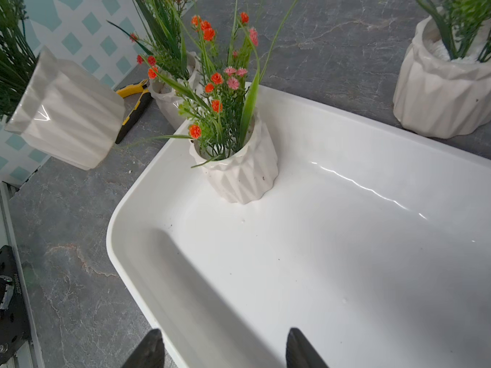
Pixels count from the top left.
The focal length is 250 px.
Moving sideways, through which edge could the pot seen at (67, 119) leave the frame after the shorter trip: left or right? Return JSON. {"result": "left"}
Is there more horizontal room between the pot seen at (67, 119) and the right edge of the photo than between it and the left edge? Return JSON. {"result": "yes"}
